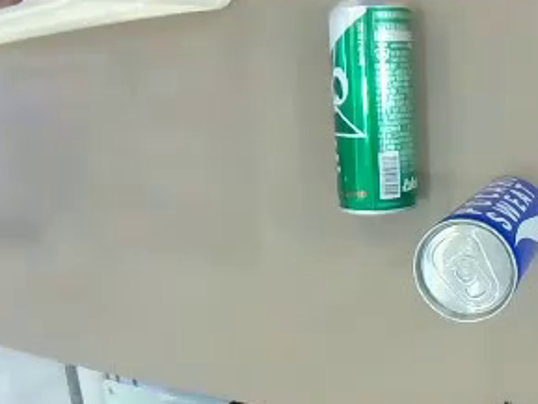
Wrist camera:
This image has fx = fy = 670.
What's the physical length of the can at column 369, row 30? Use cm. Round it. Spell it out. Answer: thirteen centimetres
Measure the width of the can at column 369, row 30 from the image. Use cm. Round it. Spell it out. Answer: five centimetres
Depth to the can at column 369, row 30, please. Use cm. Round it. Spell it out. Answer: thirty-seven centimetres
